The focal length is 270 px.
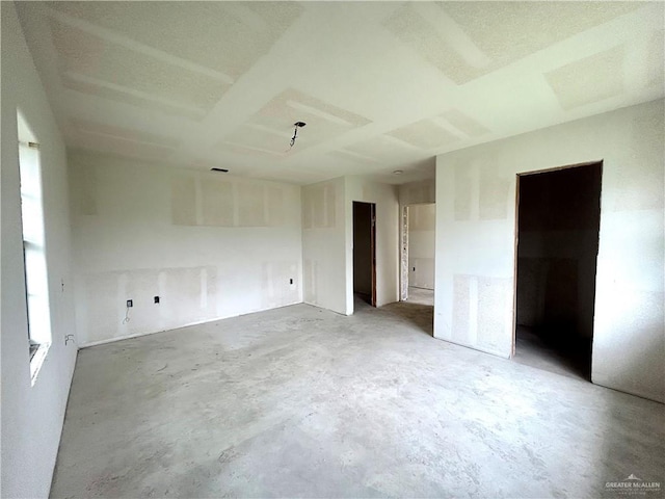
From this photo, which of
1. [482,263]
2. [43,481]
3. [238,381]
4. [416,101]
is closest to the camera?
[43,481]

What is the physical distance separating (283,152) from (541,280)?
4392 millimetres

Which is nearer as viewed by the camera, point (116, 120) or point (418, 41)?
point (418, 41)

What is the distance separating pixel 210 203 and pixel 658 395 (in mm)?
5753

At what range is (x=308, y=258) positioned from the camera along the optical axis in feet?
18.8

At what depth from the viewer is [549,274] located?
418cm

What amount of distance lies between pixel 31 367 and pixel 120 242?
2800 millimetres

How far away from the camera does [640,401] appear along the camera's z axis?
229 cm

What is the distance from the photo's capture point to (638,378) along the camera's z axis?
2.37 m

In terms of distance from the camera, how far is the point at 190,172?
436 centimetres

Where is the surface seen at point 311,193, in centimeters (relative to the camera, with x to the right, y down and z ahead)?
(-44, -115, 554)

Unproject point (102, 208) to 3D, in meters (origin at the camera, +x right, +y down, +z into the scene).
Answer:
(-3.13, -0.56, 3.66)

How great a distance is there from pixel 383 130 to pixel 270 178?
282cm

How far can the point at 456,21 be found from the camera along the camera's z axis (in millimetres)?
1374

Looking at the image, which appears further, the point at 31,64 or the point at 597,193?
the point at 597,193

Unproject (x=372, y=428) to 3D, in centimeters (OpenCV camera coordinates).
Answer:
(30, 133, 199)

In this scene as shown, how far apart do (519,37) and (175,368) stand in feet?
13.1

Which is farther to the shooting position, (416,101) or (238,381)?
(238,381)

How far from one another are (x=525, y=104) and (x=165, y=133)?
3.42 meters

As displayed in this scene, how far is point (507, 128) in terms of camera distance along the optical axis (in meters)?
2.76

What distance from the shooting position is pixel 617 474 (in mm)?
1604

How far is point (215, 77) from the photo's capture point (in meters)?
1.83

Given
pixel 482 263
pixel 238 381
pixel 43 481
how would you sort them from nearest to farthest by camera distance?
pixel 43 481 → pixel 238 381 → pixel 482 263
